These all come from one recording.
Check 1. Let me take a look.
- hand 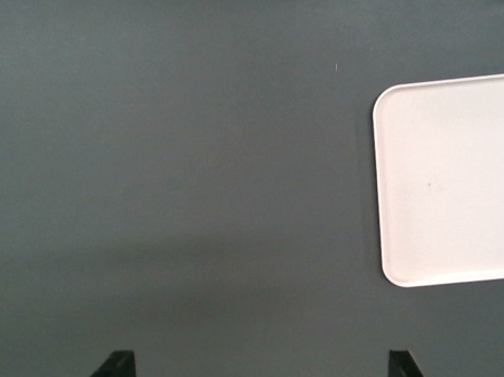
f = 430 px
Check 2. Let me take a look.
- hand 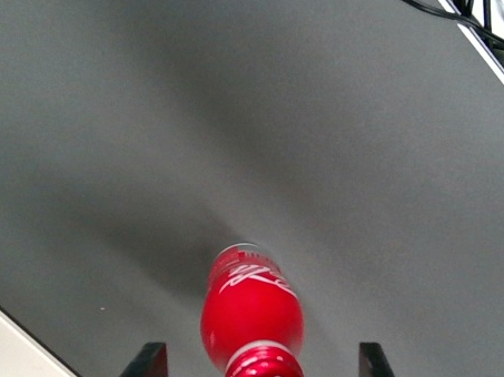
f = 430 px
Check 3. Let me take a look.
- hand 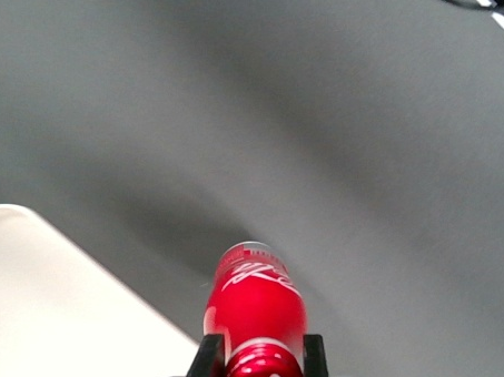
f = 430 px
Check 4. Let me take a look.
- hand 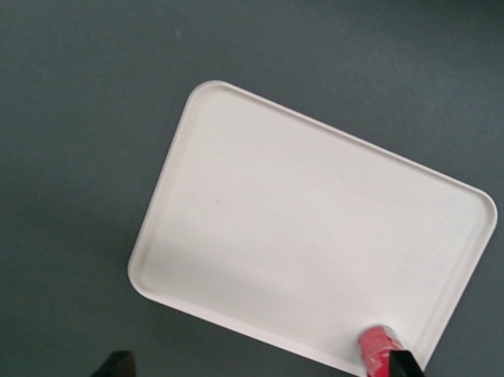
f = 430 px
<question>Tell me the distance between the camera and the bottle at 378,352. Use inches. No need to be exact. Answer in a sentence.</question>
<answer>It's roughly 17 in from the lens.</answer>
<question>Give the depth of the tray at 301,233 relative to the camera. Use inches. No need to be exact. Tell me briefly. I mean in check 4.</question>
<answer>Maybe 19 in.</answer>
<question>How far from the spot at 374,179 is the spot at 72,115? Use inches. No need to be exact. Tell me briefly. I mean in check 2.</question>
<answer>Around 9 in, point to point.</answer>
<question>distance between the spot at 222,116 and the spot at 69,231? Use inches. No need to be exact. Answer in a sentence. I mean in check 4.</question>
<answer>I'd say 9 in.</answer>
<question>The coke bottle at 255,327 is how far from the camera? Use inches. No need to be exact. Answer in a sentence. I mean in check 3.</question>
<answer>It's roughly 7 in from the lens.</answer>
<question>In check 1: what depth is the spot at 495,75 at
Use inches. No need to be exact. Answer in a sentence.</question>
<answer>It's about 20 in away.</answer>
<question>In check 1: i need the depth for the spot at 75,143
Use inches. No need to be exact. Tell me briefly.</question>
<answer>Approximately 22 in.</answer>
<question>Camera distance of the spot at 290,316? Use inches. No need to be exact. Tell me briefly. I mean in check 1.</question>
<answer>Estimated at 23 in.</answer>
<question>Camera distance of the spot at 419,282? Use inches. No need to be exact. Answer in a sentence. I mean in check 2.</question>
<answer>That's 13 in.</answer>
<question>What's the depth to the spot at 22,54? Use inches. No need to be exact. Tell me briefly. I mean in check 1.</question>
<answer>22 in from the camera.</answer>
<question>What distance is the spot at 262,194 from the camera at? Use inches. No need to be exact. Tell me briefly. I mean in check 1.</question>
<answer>About 22 in from the camera.</answer>
